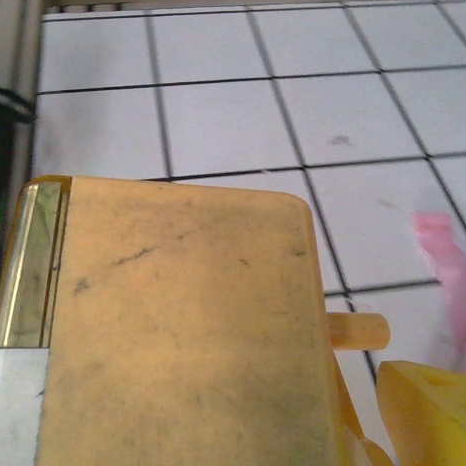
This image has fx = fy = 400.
The range from the camera to the flat tan rectangular box is 7 centimetres.
Between the white tiled table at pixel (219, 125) and the flat tan rectangular box at pixel (180, 325), the distance is 26 centimetres.
Between the shiny gold edge strip and the white tiled table, the one more in the foreground is the shiny gold edge strip.
The estimated length of the shiny gold edge strip is 3 centimetres.
